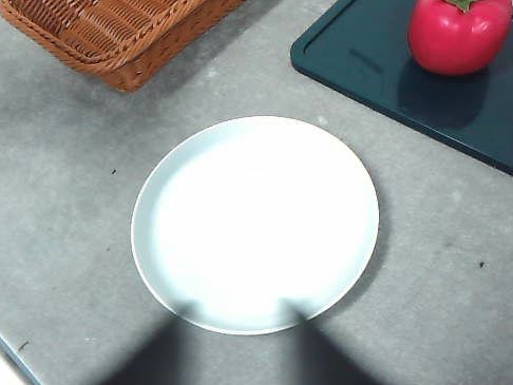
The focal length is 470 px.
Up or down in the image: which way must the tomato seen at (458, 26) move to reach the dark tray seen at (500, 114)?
down

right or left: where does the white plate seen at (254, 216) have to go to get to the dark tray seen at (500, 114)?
right

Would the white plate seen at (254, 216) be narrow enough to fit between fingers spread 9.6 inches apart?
Yes

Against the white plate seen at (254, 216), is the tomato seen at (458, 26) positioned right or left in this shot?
right

